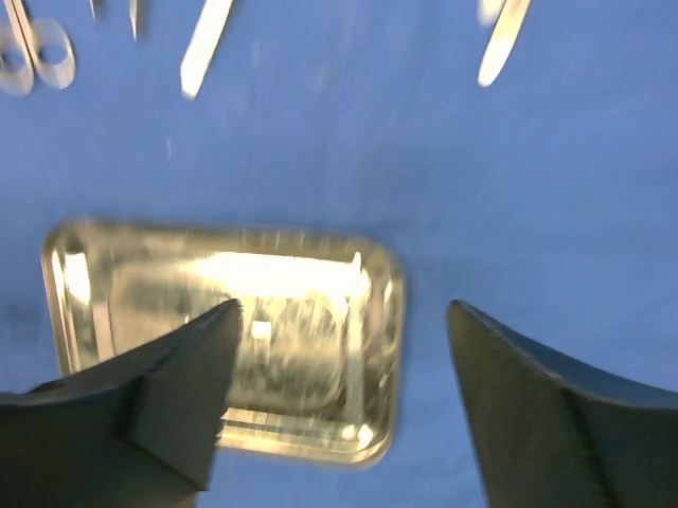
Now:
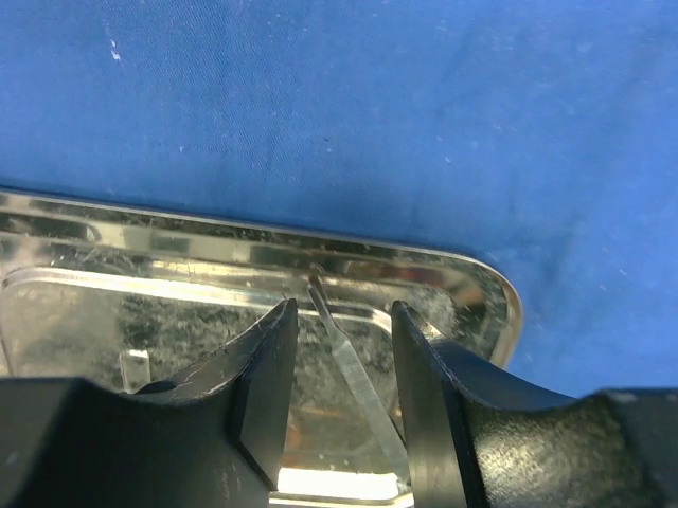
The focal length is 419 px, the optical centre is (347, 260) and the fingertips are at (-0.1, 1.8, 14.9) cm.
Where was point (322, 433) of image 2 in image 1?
[296, 386]
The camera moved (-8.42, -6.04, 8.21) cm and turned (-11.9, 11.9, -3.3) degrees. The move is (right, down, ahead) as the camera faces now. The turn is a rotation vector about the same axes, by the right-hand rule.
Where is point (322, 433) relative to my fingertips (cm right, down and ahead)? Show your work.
In image 1: (296, 386)
Lens distortion: small
Without the rotation = (296, 386) rotated by (11.9, -11.9, 3.3) degrees = (203, 293)
Disparity in y = 293 - 433 = -140 px
Pixels from centre = 293 - 260 = 33 px
Depth = (focal length × move down - pixels from centre × move ahead) / disparity = (419 × (-6.04) - 33 × 8.21) / (-140) = (-2530.76 - 270.93) / (-140) = -2801.69 / (-140) = 20.0 cm
Right of the camera = (x - centre x) × depth / focal length = (322 - 347) × 20.0 / 419 = -1.2 cm
Down from the camera = (y - centre y) × depth / focal length = (433 - 260) × 20.0 / 419 = 8.3 cm
From the fingertips = (right, down, depth) - fingertips = (-1.2, 8.3, 20.0) - (-0.1, 1.8, 14.9) = (-1.1, 6.5, 5.1) cm
Between the fingers? no
